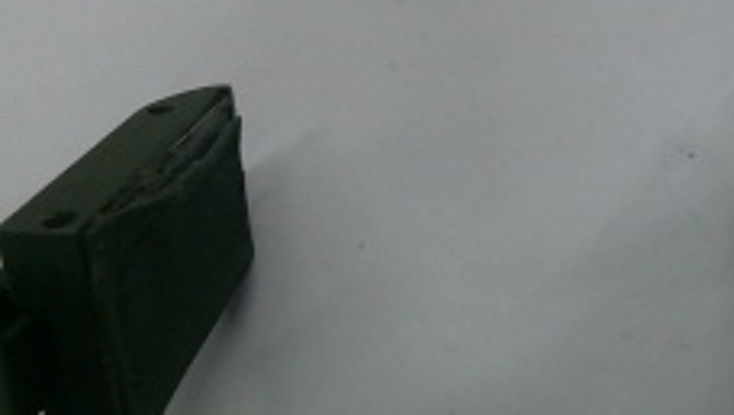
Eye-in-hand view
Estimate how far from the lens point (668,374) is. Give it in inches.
3.5 inches
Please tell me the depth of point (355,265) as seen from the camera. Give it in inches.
4.0 inches
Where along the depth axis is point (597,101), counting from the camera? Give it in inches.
4.1 inches
